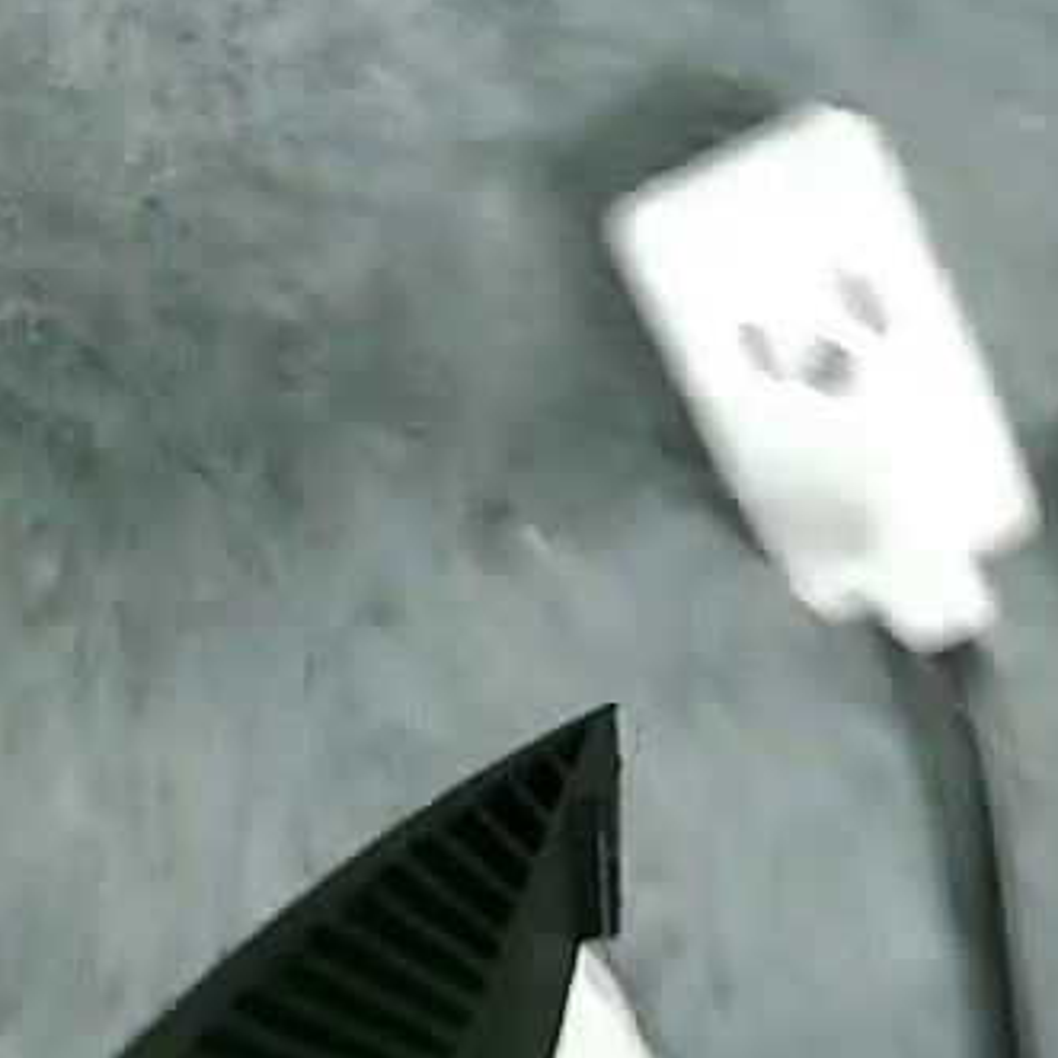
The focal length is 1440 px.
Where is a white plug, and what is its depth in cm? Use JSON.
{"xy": [784, 276], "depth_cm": 15.5}
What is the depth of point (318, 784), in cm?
17.7
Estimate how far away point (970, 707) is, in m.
0.17
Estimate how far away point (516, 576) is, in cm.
17.5
